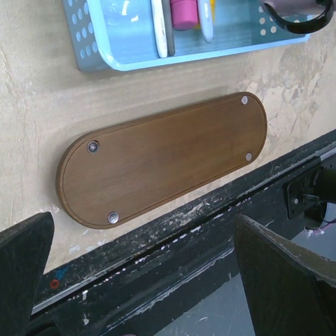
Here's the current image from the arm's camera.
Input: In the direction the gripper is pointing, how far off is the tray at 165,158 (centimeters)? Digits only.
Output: 16
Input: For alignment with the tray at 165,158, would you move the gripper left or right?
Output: right
